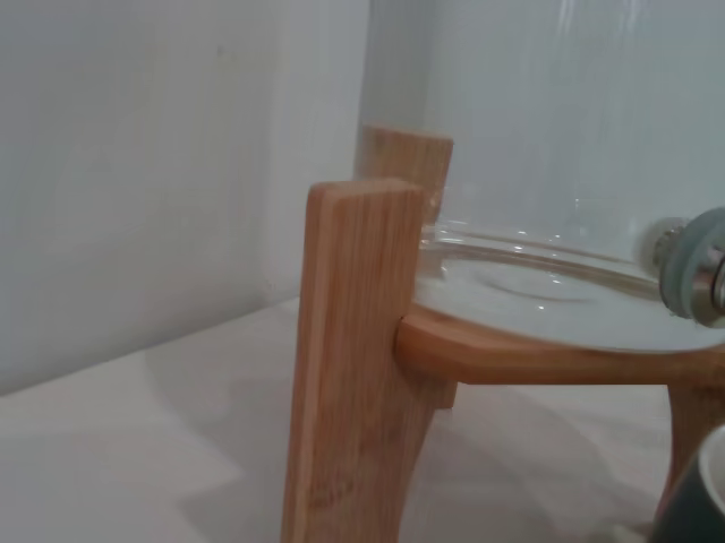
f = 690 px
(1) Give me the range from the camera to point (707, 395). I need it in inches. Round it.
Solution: Somewhere near 9 inches.
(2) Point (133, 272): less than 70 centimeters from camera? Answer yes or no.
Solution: yes
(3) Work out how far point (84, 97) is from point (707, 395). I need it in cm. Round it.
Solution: Best guess: 29 centimeters.
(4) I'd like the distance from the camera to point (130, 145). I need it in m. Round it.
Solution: About 0.36 meters.
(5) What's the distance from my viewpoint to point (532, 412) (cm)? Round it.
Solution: Its depth is about 37 centimeters.
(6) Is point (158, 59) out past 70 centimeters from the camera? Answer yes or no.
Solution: no
